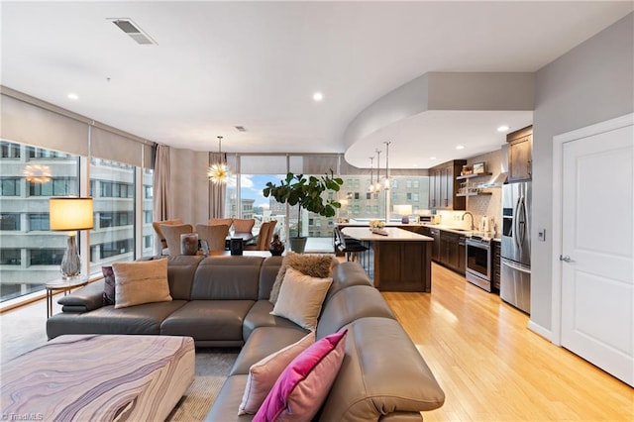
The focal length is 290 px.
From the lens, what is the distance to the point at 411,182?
842 centimetres

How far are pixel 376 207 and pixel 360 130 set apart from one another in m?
4.18

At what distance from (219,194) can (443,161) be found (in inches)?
233

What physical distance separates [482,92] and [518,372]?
2.85 meters

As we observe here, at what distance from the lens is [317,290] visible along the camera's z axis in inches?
95.2

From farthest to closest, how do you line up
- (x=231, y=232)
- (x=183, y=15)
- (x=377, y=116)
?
1. (x=231, y=232)
2. (x=377, y=116)
3. (x=183, y=15)

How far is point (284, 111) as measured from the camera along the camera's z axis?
4.57 m

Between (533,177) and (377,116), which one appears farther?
(377,116)

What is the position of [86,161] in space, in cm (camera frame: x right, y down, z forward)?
(-407, -87, 509)

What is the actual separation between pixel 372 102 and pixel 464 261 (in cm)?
365

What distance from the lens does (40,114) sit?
4188 mm

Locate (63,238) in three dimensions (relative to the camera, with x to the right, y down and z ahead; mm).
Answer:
(-4197, 452, 4770)

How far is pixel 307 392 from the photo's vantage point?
1.05 m

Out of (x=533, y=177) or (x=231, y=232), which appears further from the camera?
(x=231, y=232)

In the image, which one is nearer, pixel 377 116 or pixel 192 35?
pixel 192 35

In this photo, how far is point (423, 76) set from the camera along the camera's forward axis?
128 inches

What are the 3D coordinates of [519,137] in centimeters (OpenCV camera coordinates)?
(282, -103, 400)

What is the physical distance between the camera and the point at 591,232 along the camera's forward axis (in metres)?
2.64

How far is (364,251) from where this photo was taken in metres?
5.32

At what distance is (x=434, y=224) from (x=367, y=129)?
14.5 feet

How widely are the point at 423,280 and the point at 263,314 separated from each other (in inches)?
124

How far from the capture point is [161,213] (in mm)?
7043

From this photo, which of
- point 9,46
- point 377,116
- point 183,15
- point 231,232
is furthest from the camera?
point 231,232
